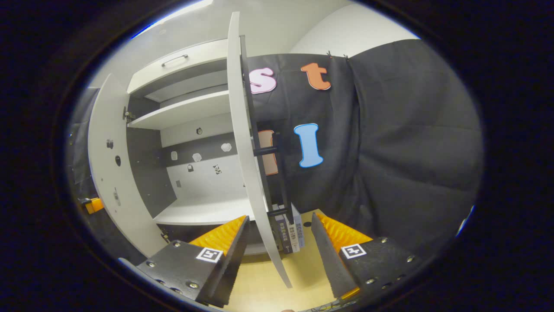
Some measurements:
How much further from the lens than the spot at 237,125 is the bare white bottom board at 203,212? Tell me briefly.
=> By about 36.8 cm.
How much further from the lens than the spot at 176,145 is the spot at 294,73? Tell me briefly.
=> By about 27.8 cm.
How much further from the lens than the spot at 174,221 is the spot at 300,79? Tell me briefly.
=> By about 50.7 cm.
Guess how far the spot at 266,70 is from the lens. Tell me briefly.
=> 86.6 cm.
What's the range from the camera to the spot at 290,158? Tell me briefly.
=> 99.9 cm or so.
